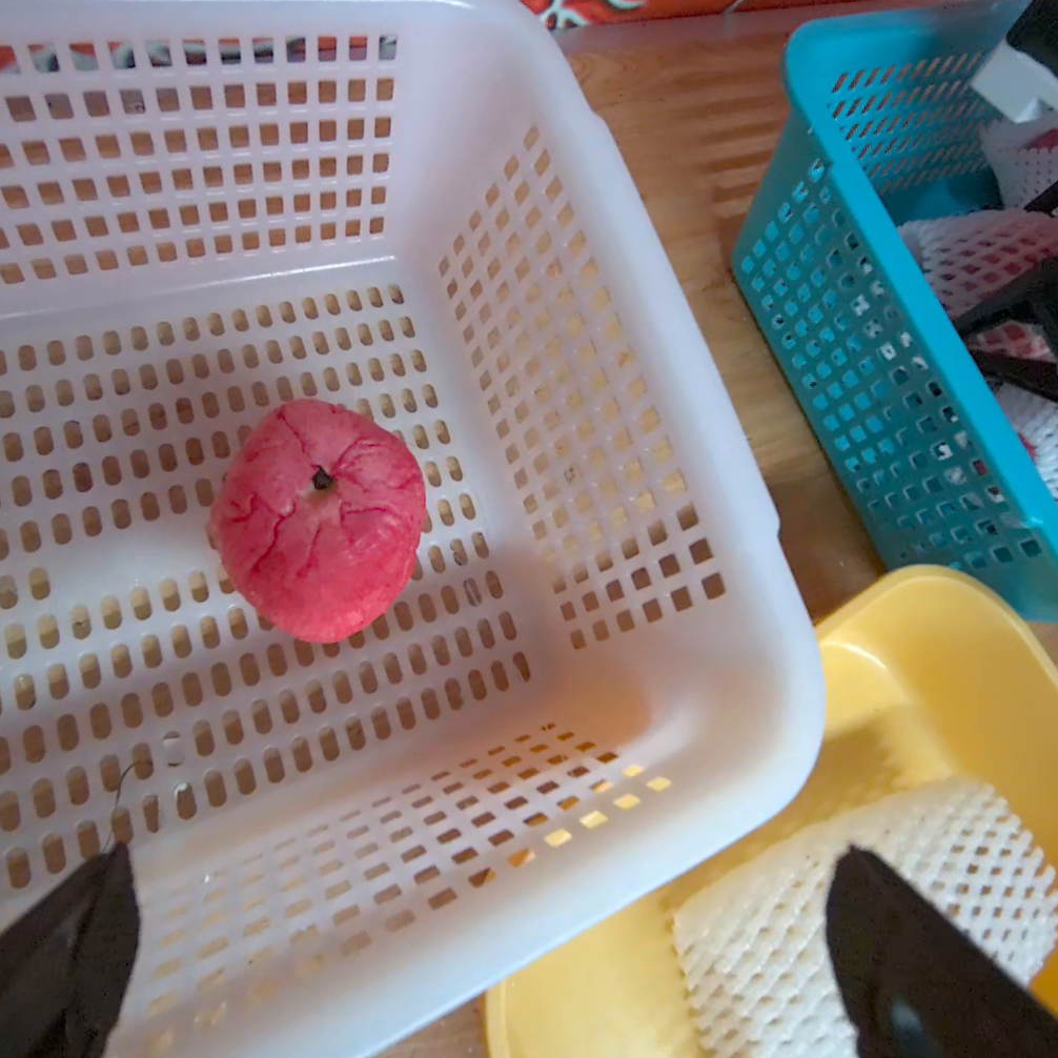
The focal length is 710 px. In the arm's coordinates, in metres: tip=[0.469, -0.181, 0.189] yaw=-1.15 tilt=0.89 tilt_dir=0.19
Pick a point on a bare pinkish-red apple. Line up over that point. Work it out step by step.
Bare pinkish-red apple: pixel (320, 509)
Going straight down, the gripper lands at: (372, 841)
Gap right in the image ≈ -0.022 m
Gap up in the image ≈ 0.083 m
Image right, in the arm's axes = (cos(yaw), sin(yaw)) = (cos(-1.15), sin(-1.15)) = (0.408, -0.913)
Image up, in the arm's axes = (-sin(yaw), cos(yaw)) = (0.913, 0.408)
Move = gap right × image right + gap up × image up = -0.022 × (0.408, -0.913) + 0.083 × (0.913, 0.408) = (0.067, 0.054) m
New position = tip + move = (0.469, -0.181) + (0.067, 0.054) = (0.536, -0.127) m
Length of the move = √(0.067² + 0.054²) = 0.086 m
Lined up already (within 0.02 m)? 0.086 ≥ 0.02, so no
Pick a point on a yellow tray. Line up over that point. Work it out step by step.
Yellow tray: pixel (951, 697)
Going straight down, the gripper lands at: (372, 841)
Gap right in the image ≈ 0.247 m
Gap up in the image ≈ 0.046 m
Image right, in the arm's axes = (cos(yaw), sin(yaw)) = (cos(-1.15), sin(-1.15)) = (0.408, -0.913)
Image up, in the arm's axes = (-sin(yaw), cos(yaw)) = (0.913, 0.408)
Move = gap right × image right + gap up × image up = 0.247 × (0.408, -0.913) + 0.046 × (0.913, 0.408) = (0.143, -0.207) m
New position = tip + move = (0.469, -0.181) + (0.143, -0.207) = (0.612, -0.388) m
Length of the move = √(0.143² + (-0.207)²) = 0.252 m
Lined up already (within 0.02 m)? 0.252 ≥ 0.02, so no
